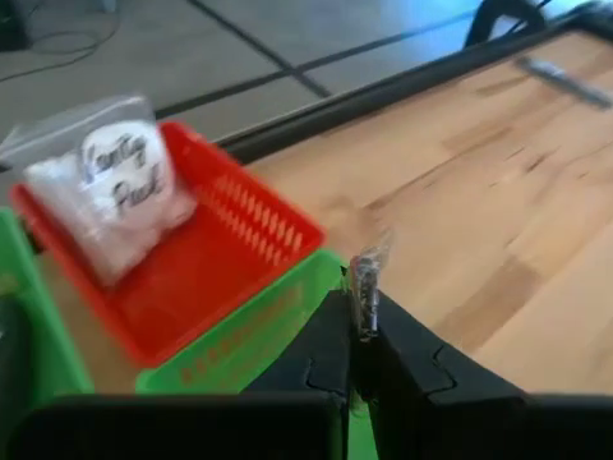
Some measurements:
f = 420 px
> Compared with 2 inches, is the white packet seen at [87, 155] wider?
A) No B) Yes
B
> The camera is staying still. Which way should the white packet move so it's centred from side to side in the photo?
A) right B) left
A
